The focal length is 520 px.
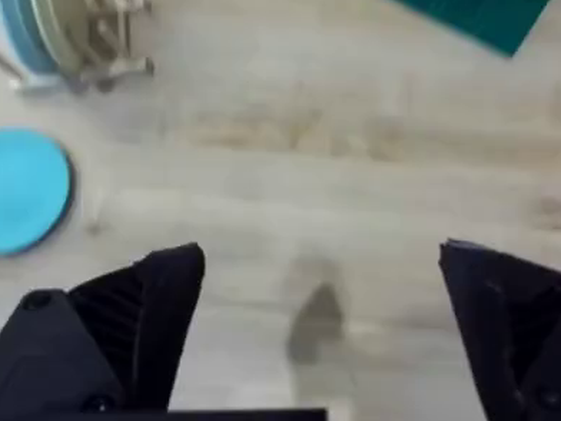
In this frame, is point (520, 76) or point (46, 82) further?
point (46, 82)

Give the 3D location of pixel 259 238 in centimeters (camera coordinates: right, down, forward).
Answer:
(-1.7, 2.3, 43.6)

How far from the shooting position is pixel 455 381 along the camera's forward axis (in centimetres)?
38.6

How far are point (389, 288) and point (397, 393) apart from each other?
0.079 meters

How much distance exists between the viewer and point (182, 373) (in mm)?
418

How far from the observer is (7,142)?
48.6 cm

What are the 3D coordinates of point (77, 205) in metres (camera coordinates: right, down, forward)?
(-0.174, -0.004, 0.467)

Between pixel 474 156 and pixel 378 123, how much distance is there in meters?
0.085

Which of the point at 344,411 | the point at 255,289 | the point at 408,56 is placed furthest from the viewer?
the point at 408,56

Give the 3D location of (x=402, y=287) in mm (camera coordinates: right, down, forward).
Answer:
(97, 61, 408)

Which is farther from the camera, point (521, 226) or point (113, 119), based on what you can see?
point (113, 119)

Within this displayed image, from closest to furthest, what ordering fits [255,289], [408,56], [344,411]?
1. [344,411]
2. [255,289]
3. [408,56]

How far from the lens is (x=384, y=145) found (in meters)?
0.440

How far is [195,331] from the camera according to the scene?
0.424 m

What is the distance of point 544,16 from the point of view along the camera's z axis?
0.450 meters

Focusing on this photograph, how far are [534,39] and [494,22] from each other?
0.038 m

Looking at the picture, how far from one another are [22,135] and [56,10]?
0.126 m

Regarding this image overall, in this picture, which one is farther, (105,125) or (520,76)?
(105,125)

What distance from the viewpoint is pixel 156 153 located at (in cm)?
46.9

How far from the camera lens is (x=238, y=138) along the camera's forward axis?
0.461 metres

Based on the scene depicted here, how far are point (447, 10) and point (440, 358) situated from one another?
30.3cm

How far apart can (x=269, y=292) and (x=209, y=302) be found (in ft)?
0.163

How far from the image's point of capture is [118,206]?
46.1 cm
